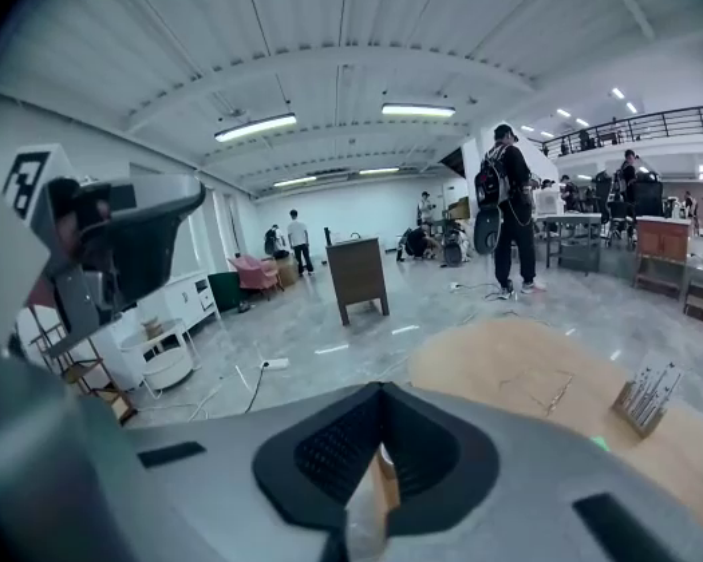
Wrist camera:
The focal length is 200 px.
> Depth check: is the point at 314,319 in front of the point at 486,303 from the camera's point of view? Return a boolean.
False
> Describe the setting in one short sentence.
It is a large indoor room with white walls, a shiny grey floor and long ceiling lights.
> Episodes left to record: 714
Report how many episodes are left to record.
There are 714 episodes left to record.
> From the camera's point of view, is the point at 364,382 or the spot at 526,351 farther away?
The point at 364,382
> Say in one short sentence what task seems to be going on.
A gripper seems to be holding a small light-coloured object near a round-edged tabletop.
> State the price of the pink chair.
Can't tell from the photo.
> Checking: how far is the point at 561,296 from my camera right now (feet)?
4.4 feet
